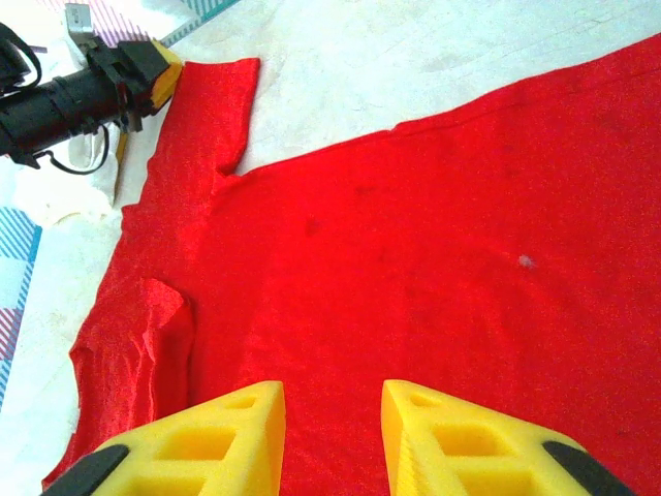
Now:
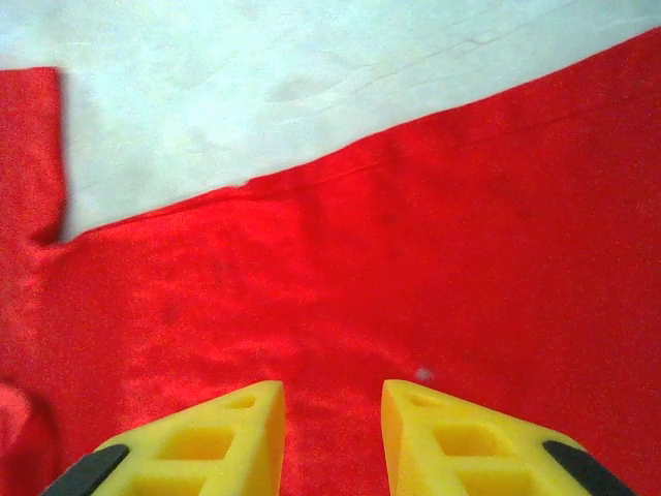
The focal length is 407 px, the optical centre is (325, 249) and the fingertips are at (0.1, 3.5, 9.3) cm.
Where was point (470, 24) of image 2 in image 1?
[592, 9]
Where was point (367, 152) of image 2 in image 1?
[496, 99]
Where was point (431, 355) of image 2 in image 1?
[533, 248]
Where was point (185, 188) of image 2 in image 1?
[342, 136]
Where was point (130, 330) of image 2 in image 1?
[277, 240]
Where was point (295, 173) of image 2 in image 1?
[436, 118]
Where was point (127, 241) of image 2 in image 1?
[287, 174]
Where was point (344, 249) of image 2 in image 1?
[468, 172]
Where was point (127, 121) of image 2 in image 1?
[304, 92]
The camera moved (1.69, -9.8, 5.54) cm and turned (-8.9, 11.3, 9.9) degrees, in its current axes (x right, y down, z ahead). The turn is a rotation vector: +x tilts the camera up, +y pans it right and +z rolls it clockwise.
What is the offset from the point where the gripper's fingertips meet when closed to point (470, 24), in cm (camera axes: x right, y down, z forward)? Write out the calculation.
In image 1: (592, 9)
Lens distortion: small
With the camera's turn undone = (592, 9) rotated by (8.9, -11.3, -9.9) degrees = (463, -94)
Disparity in y = -94 - 24 = -118 px
Pixels from centre = -94 - 249 = -343 px
Depth = (focal length * move down - pixels from centre * move ahead) / disparity = (407 * (-9.8) - (-343) * 5.54) / (-118) = (-3988.6 - (-1900.22)) / (-118) = -2088.38 / (-118) = 17.7 cm
Right of the camera = (x - centre x) * depth / focal length = (470 - 325) * 17.7 / 407 = 6.3 cm
Down from the camera = (y - centre y) * depth / focal length = (24 - 249) * 17.7 / 407 = -9.8 cm
Offset = (right, down, depth) - fingertips = (6.3, -9.8, 17.7) - (0.1, 3.5, 9.3) = (6.2, -13.3, 8.4) cm
Between the fingers? no
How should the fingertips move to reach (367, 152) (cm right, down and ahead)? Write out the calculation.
In image 1: (496, 99)
Lens distortion: small
With the camera's turn undone = (496, 99) rotated by (8.9, -11.3, -9.9) degrees = (384, 12)
Disparity in y = 12 - 152 = -140 px
Pixels from centre = 12 - 249 = -237 px
Depth = (focal length * move down - pixels from centre * move ahead) / disparity = (407 * (-9.8) - (-237) * 5.54) / (-140) = (-3988.6 - (-1312.98)) / (-140) = -2675.62 / (-140) = 19.1 cm
Right of the camera = (x - centre x) * depth / focal length = (367 - 325) * 19.1 / 407 = 2.0 cm
Down from the camera = (y - centre y) * depth / focal length = (152 - 249) * 19.1 / 407 = -4.6 cm
Offset = (right, down, depth) - fingertips = (2.0, -4.6, 19.1) - (0.1, 3.5, 9.3) = (1.9, -8.1, 9.8) cm
Between the fingers? no
